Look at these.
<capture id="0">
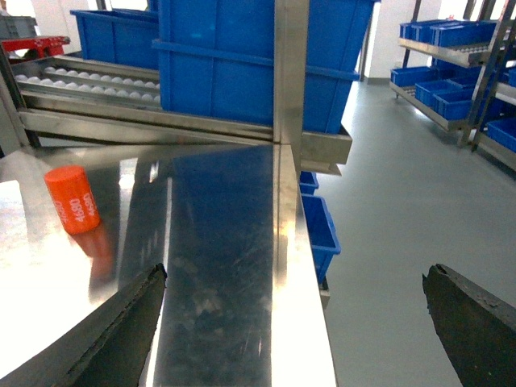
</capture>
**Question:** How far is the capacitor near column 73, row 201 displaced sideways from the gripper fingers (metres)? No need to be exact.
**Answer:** left 0.26 m

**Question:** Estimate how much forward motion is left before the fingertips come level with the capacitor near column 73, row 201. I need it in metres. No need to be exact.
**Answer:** 0.28 m

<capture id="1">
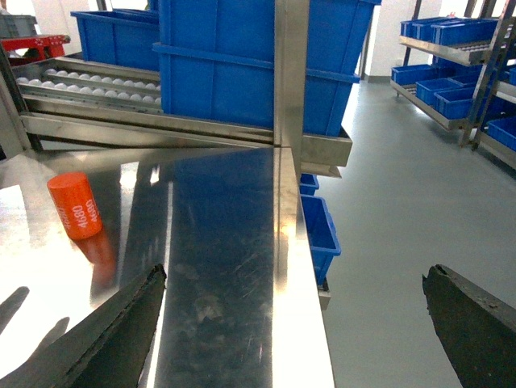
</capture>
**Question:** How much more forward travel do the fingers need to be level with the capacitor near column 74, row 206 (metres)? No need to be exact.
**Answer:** 0.28 m

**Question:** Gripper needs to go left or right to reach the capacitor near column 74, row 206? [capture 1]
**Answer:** left

